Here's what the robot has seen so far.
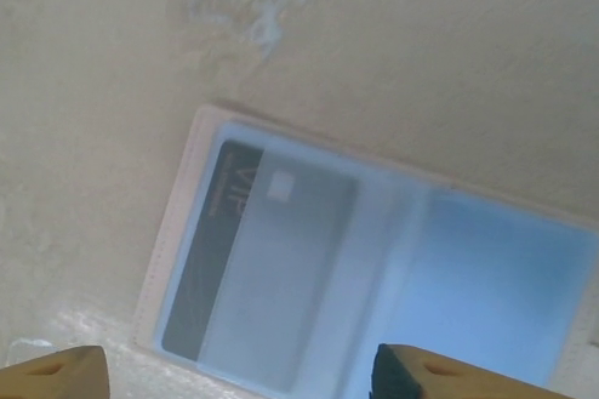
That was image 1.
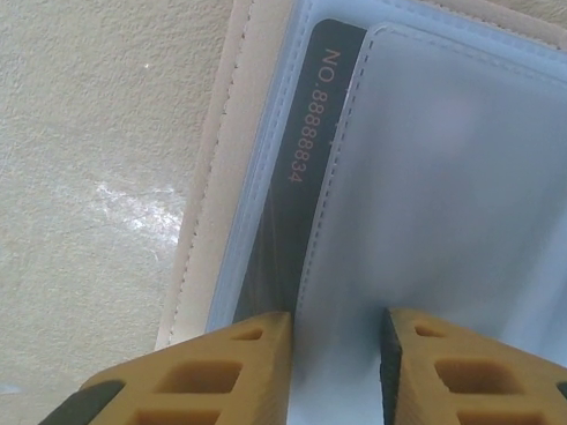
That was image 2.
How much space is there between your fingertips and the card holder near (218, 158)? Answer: 4.4 cm
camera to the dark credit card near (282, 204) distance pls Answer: 9.4 cm
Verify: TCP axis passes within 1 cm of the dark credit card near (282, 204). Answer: No
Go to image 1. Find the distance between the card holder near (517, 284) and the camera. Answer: 17.3 cm
